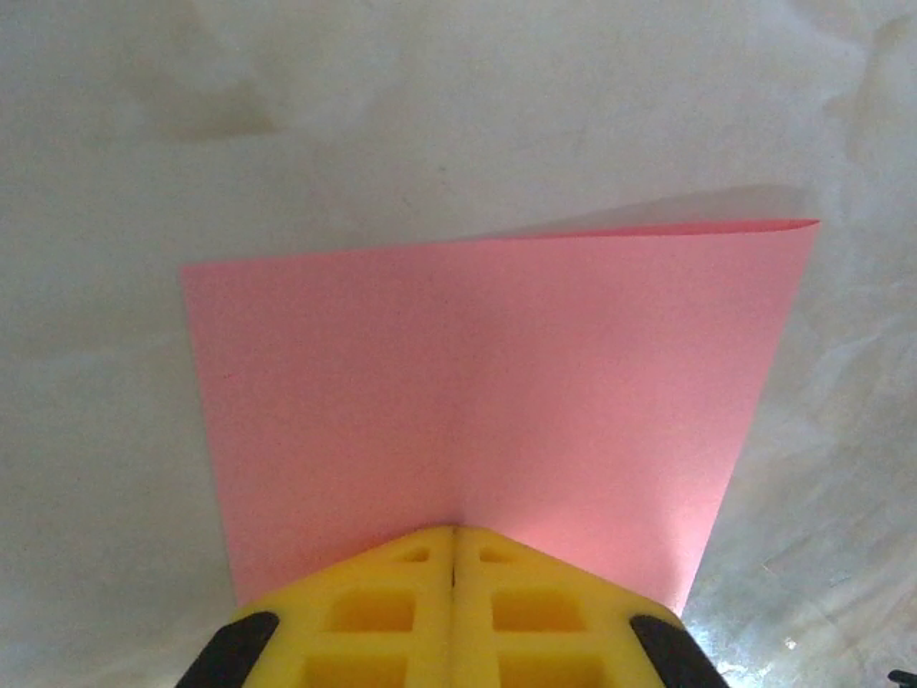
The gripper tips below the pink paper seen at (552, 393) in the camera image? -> Yes.
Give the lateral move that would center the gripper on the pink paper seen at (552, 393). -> Looks like 1.5 centimetres to the right.
